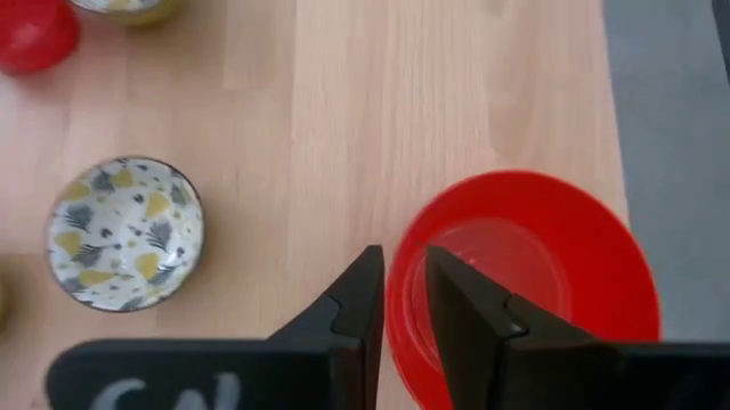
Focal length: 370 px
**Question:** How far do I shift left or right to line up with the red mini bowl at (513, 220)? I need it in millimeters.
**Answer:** 68mm right or so.

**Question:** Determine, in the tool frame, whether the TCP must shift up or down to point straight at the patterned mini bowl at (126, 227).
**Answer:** The gripper should go down.

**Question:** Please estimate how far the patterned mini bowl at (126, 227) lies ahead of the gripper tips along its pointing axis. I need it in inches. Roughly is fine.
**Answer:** Roughly 8in ahead of the tips.

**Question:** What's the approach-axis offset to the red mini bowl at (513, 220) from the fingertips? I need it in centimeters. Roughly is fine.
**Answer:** The red mini bowl at (513, 220) is 8cm ahead.

